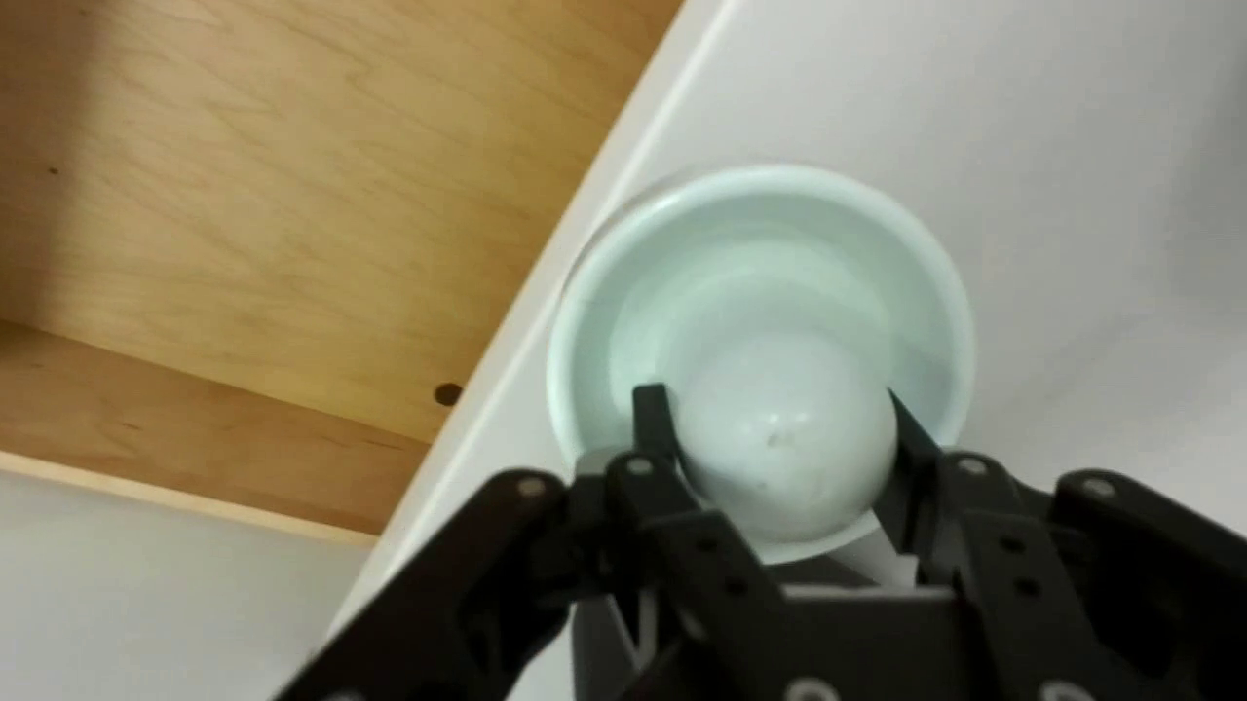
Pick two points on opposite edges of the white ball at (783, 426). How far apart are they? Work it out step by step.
Physical span: about 4.2 cm
Edges: (710, 357), (868, 507)
Apparent span = sqrt((868 - 710)^2 + (507 - 357)^2) = 218 px
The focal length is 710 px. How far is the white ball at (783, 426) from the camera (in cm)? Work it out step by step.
Depth = focal length * physical span / apparent span = 710 * 4.2 / 218 = 13.7 cm
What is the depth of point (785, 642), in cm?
7.6
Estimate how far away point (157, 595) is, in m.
0.395
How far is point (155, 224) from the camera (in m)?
0.378
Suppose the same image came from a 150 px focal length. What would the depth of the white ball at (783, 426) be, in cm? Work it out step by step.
Depth = focal length * physical span / apparent span = 150 * 4.2 / 218 = 2.9 cm
